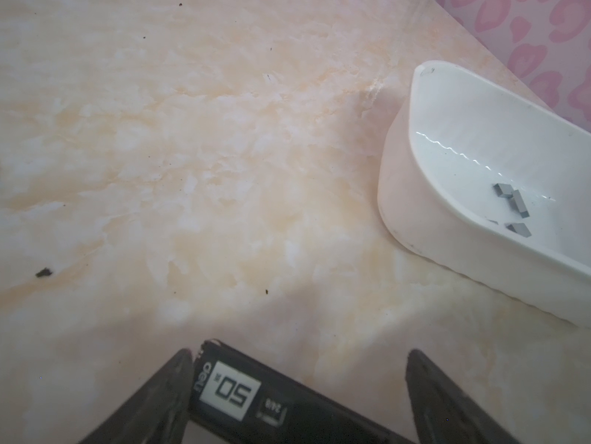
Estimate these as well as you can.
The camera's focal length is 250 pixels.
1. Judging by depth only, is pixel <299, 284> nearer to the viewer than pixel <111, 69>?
Yep.
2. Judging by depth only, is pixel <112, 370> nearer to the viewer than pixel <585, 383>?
Yep.
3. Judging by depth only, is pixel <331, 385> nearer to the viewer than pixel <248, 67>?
Yep.
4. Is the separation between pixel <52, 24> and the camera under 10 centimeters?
Nope.
